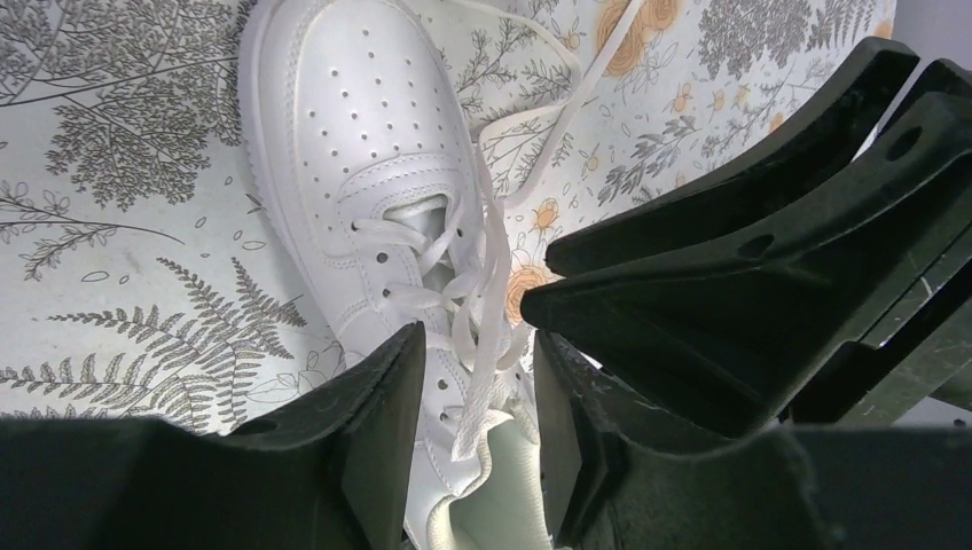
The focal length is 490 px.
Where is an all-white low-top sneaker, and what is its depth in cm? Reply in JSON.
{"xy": [366, 163], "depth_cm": 17.8}
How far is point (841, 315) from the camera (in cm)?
11.0
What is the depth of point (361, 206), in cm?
17.8
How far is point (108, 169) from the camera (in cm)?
18.7
